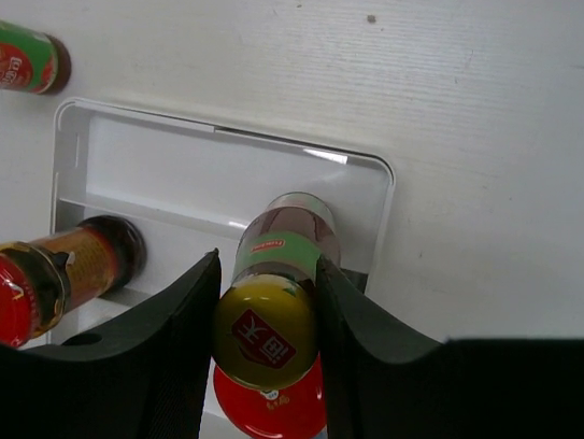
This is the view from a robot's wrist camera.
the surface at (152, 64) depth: 351 mm
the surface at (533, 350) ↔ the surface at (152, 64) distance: 374 mm
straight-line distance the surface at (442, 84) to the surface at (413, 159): 57 mm
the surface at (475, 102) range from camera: 300 mm
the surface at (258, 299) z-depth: 120 mm
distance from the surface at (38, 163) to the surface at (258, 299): 369 mm
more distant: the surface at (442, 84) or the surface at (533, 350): the surface at (442, 84)
